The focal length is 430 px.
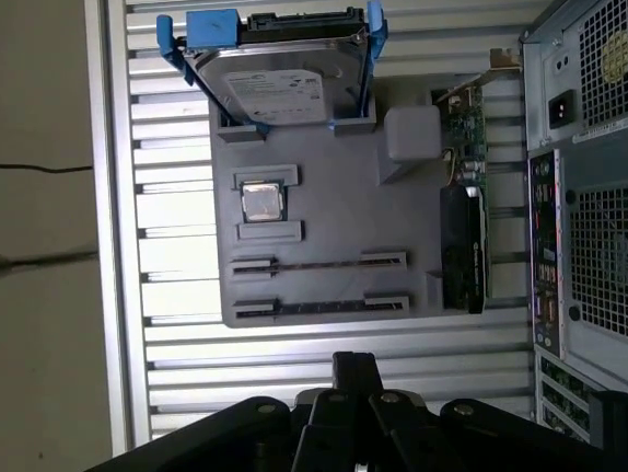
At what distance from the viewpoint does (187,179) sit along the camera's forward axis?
38.2 cm

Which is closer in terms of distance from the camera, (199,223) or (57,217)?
(199,223)

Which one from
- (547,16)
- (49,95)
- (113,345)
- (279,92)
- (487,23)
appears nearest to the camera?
(279,92)

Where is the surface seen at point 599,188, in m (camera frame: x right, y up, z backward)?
(0.178, 0.029, -0.264)

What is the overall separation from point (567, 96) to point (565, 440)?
0.987 feet

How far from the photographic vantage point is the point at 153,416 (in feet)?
1.288

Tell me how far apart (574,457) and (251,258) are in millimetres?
306

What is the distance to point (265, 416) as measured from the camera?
0.346ft

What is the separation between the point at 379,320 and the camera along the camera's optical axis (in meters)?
0.373

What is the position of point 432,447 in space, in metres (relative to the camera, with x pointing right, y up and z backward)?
(0.024, -0.043, -0.087)

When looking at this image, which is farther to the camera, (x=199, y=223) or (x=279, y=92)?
(x=199, y=223)

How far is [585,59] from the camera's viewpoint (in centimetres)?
29.3

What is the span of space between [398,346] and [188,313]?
18.7 cm

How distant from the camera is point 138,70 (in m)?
0.381

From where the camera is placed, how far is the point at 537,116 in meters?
0.354

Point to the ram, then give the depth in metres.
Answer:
[317, 308], 0.373 metres

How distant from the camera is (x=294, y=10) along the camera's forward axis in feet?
1.221

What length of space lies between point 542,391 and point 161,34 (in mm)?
374
